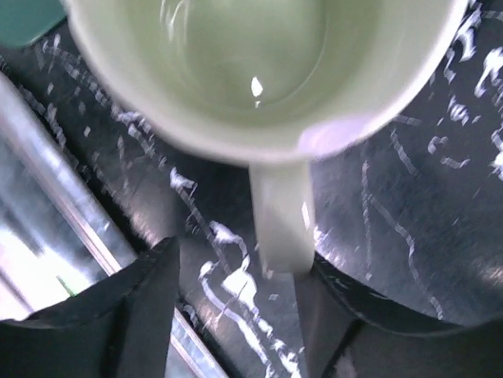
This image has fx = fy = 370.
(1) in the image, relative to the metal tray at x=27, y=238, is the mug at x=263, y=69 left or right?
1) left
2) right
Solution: 2)
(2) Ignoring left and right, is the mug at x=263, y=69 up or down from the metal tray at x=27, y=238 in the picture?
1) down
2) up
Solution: 2)
